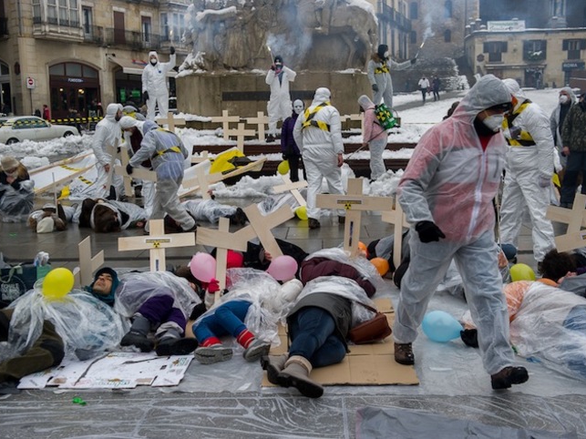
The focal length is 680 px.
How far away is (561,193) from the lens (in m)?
9.65

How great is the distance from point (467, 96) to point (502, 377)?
1621 millimetres

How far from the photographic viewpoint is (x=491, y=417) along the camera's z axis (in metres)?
3.57

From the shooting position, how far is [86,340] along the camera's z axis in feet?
14.5

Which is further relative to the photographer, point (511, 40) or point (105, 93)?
point (511, 40)

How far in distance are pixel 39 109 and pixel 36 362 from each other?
35.6 metres

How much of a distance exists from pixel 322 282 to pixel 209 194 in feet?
18.1

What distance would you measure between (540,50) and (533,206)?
159 ft

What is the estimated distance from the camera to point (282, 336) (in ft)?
15.8

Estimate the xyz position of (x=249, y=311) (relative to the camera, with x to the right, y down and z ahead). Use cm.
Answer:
(-31, 65, 478)

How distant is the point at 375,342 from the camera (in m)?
4.62

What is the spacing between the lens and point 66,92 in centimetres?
3925

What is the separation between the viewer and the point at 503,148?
405cm

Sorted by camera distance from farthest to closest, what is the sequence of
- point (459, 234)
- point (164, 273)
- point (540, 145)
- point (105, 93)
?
point (105, 93) > point (540, 145) > point (164, 273) > point (459, 234)

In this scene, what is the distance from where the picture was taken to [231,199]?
11.4 metres

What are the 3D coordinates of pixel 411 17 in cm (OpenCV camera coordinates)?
(1030, -1755, 5883)

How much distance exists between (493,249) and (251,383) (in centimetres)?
164

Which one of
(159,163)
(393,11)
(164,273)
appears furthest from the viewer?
(393,11)

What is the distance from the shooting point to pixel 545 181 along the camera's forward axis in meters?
6.43

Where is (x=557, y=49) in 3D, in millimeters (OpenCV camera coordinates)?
(19638, -12630, 50366)

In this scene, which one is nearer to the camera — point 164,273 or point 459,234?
point 459,234

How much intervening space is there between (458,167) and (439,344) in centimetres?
137

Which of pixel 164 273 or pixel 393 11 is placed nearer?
pixel 164 273
